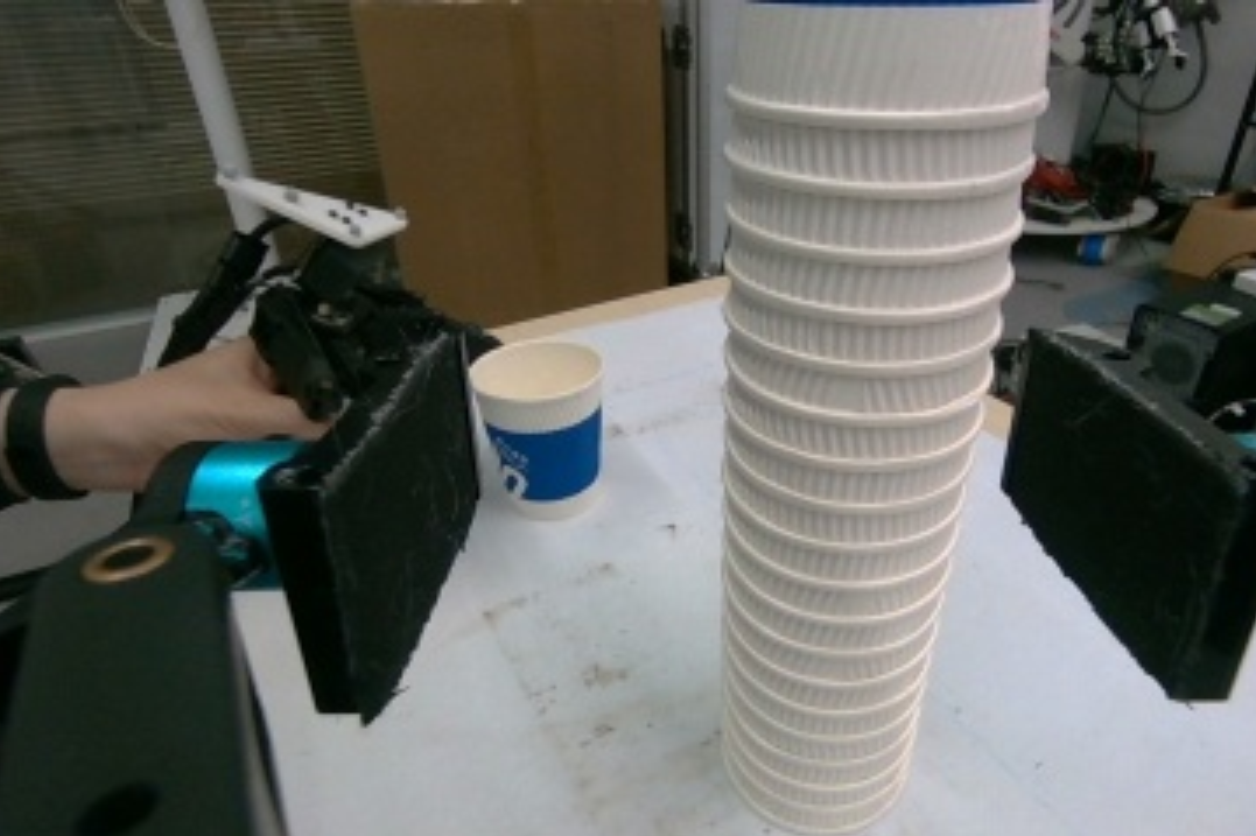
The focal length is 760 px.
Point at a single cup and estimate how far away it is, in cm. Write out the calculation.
Location: (540, 428)
Opposite edges: (537, 341), (537, 515)
Size in pixels = 515 − 341 = 174 px
Physical size ≈ 10.6 cm
Distance from the camera = focal length × physical size ÷ size in pixels = 760 × 10.6 ÷ 174 = 46.3 cm
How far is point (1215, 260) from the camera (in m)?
2.364
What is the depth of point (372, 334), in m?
0.426
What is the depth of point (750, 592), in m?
0.251
